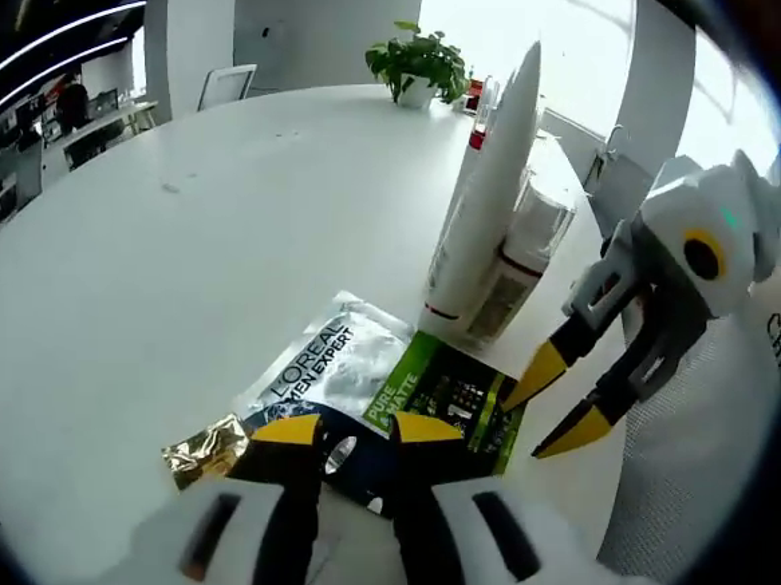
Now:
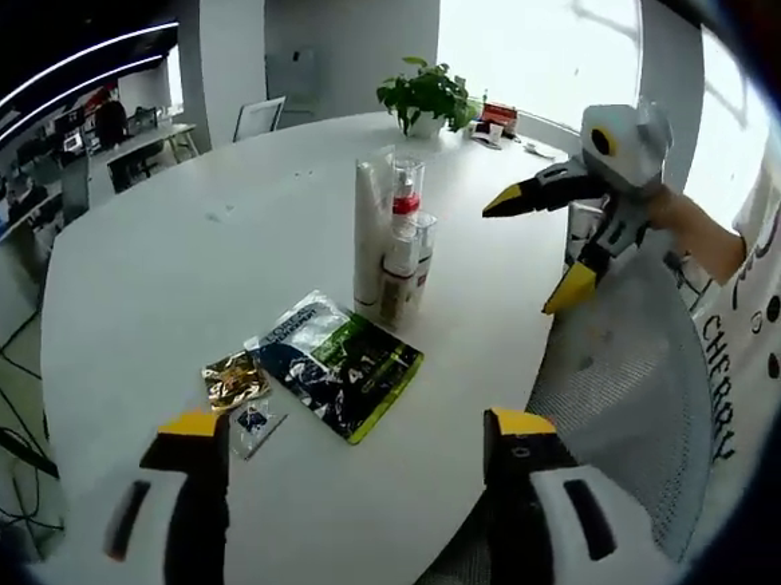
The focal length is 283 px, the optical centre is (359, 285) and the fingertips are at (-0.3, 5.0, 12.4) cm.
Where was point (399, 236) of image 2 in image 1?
[546, 199]
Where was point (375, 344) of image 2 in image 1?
[462, 382]
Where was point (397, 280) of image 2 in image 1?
[526, 277]
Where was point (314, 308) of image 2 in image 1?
[347, 326]
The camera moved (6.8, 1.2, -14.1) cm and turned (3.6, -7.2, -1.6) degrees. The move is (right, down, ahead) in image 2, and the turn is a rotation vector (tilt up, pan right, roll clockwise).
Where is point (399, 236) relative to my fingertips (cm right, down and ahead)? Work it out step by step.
Match in image 1: (546, 199)
Lens distortion: too large to triangulate
Estimated depth ≈ 24.0 cm
Right of the camera ≈ 3.5 cm
Down from the camera ≈ -4.3 cm
From the fingertips = (right, down, depth) - fingertips = (3.5, -4.3, 24.0) - (-0.3, 5.0, 12.4) = (3.8, -9.3, 11.6) cm
Between the fingers? no
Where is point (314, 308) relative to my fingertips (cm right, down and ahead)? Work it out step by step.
Match in image 1: (347, 326)
Lens distortion: small
With the camera's turn undone = (347, 326) rotated by (-3.6, 7.2, 1.6) degrees = (381, 345)
Shift in x = 381 - 314 = 67 px
Pixels from centre = 381 - 359 = 22 px
Depth = (focal length × move right - pixels from centre × move ahead) / shift = (283 × 6.8 - 22 × (-14.1)) / 67 = (1924.4 - (-310.2)) / 67 = 2234.6 / 67 = 33.4 cm
Right of the camera = (x - centre x) × depth / focal length = (314 - 359) × 33.4 / 283 = -5.3 cm
Down from the camera = (y - centre y) × depth / focal length = (308 - 285) × 33.4 / 283 = 2.7 cm
From the fingertips = (right, down, depth) - fingertips = (-5.3, 2.7, 33.4) - (-0.3, 5.0, 12.4) = (-5.0, -2.3, 21.0) cm
Between the fingers? no
